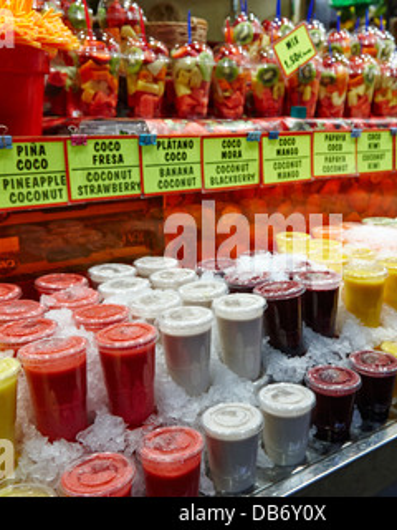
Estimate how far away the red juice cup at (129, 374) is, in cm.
101.3
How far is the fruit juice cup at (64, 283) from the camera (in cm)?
131.0
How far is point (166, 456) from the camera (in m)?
0.896
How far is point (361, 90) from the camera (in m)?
1.983
